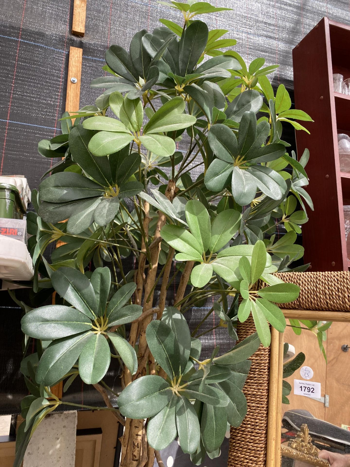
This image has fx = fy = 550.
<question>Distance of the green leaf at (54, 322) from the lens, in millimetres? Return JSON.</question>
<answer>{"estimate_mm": 958}</answer>
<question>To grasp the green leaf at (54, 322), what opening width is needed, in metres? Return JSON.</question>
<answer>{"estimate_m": 0.059}</answer>
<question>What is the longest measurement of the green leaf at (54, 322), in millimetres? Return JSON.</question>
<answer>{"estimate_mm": 120}</answer>
